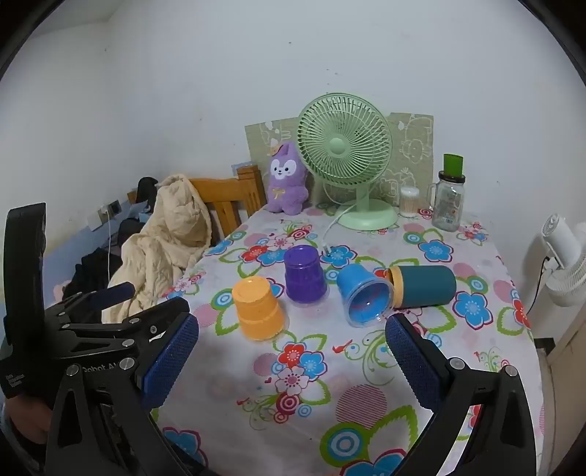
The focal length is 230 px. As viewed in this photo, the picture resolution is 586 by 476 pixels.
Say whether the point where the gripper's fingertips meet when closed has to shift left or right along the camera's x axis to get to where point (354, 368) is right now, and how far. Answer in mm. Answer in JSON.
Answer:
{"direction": "right", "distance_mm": 77}

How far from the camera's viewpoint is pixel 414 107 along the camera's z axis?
1.482ft

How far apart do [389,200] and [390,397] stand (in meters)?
0.569

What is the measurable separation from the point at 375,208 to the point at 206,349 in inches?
20.50

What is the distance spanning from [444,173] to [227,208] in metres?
0.753

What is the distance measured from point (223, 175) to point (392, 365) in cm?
82.4

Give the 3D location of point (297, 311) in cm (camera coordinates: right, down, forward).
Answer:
(1.0, 9.6, 34.9)

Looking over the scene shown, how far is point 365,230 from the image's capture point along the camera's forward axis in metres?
0.528

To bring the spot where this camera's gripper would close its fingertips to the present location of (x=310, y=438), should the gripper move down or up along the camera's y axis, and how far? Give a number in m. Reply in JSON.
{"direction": "down", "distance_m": 0.164}

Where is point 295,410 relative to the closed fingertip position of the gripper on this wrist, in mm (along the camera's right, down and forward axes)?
(4, 147, 82)

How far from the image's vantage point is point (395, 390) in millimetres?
207

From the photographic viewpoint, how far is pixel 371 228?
523 millimetres

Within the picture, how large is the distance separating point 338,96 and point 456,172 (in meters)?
0.315

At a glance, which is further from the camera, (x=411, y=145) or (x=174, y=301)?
(x=411, y=145)

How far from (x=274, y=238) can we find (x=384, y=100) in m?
0.489

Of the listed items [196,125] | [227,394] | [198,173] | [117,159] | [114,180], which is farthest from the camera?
[114,180]

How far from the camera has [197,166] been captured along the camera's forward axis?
32.83 inches

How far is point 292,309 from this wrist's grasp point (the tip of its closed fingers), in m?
0.232

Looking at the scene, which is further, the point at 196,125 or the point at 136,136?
the point at 136,136

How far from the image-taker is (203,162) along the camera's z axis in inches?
32.02

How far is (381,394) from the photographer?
208 mm

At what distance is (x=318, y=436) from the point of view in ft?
0.588

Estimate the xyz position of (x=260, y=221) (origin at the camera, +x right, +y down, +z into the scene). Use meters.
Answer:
(-0.090, -0.086, 0.663)

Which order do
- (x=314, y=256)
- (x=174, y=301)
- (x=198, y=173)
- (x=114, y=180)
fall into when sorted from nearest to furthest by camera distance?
(x=174, y=301) < (x=314, y=256) < (x=198, y=173) < (x=114, y=180)

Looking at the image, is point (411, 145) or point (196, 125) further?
point (196, 125)

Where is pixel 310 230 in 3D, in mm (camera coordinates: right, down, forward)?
(49, -51, 573)

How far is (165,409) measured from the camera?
21.2 centimetres
